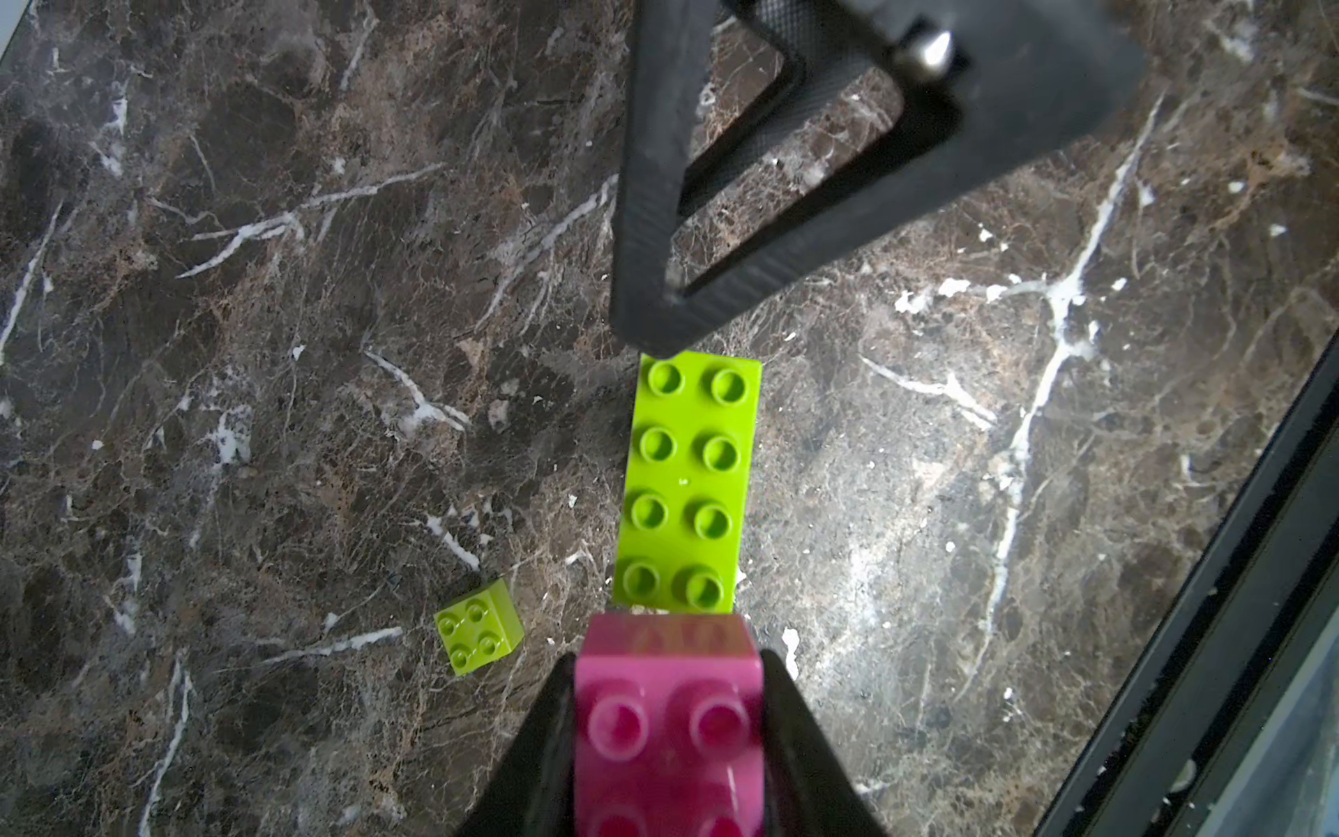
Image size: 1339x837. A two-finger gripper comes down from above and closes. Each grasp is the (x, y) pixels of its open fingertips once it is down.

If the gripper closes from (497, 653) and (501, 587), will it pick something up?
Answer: No

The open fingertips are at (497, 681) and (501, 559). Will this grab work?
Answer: Yes

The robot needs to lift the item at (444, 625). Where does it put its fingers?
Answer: [[439, 642], [529, 600]]

